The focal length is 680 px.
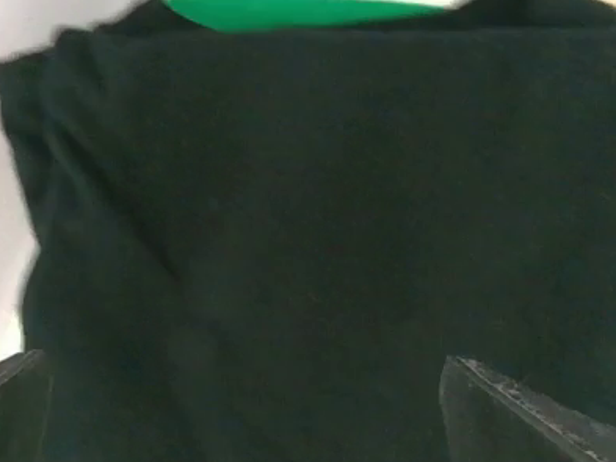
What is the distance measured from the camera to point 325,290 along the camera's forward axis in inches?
9.43

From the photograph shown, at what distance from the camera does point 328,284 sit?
0.787 ft

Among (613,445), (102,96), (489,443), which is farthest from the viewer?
(102,96)

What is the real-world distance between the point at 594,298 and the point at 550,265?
0.02m

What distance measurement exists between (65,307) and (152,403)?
0.161 ft

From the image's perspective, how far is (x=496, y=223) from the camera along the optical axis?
9.20 inches

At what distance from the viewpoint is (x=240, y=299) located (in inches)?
9.61

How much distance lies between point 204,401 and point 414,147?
0.387ft

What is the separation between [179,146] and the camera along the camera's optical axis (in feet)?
0.84

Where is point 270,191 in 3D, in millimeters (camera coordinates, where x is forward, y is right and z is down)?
(248, -14, -14)

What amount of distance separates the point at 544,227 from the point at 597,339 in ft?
0.13

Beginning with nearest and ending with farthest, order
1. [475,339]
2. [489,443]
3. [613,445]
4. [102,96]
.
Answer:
1. [613,445]
2. [489,443]
3. [475,339]
4. [102,96]

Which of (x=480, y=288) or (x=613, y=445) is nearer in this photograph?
(x=613, y=445)

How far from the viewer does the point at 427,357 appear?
23.1 cm

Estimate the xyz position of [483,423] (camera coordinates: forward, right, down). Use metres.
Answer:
(0.123, 0.032, 0.035)

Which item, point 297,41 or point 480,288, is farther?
point 297,41

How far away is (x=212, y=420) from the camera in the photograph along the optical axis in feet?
0.79

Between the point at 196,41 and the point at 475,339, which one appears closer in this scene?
the point at 475,339

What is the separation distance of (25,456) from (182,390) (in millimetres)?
117

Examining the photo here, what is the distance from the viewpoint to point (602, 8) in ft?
0.89

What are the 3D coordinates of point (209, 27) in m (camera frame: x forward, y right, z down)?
(0.277, -0.040, -0.081)

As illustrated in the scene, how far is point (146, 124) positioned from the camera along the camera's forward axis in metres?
0.26

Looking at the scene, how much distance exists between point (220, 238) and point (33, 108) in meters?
0.09
